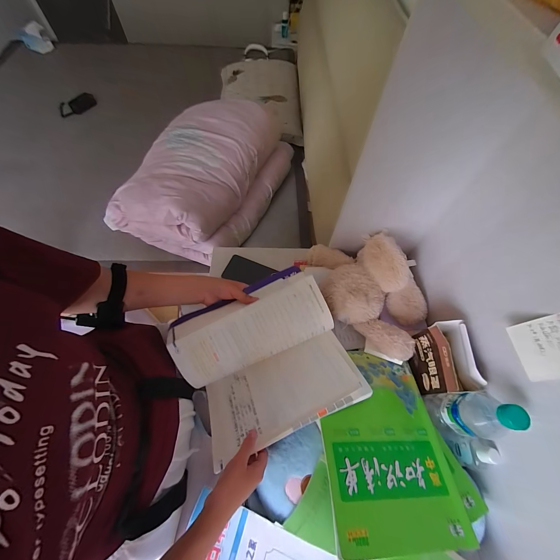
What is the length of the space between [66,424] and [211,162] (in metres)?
0.904

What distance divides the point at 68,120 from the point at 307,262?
64.42 inches

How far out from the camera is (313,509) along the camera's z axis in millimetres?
396

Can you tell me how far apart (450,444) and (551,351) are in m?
0.255

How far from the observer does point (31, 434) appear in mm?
185

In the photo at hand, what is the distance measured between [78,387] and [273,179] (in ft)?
3.456

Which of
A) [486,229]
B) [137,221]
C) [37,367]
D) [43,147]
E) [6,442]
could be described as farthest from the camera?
[43,147]

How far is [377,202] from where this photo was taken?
0.607 meters

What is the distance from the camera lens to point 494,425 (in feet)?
1.206

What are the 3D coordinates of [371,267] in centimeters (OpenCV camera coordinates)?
(20.0, -2.7, 55.7)

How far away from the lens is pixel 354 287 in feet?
1.739

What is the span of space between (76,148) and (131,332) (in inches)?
62.17

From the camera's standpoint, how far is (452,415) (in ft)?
1.397

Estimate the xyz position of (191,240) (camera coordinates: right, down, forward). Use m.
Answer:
(-0.300, -0.135, 0.867)

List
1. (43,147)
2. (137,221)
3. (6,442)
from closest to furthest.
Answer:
(6,442) → (137,221) → (43,147)

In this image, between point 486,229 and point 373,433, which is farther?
point 486,229

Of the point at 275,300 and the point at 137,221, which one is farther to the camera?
the point at 137,221

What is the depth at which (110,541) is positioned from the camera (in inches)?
11.86

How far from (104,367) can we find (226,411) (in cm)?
28.5

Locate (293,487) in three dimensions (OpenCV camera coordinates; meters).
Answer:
(0.021, 0.337, 0.415)

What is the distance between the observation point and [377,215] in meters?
0.629

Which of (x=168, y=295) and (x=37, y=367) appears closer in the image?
(x=37, y=367)

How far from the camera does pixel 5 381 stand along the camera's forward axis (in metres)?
0.182
